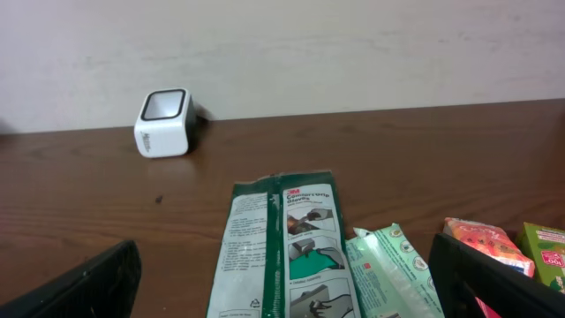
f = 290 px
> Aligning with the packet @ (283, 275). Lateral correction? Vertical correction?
0.003 meters right, 0.137 meters down
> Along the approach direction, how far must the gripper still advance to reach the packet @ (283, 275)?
0.123 meters
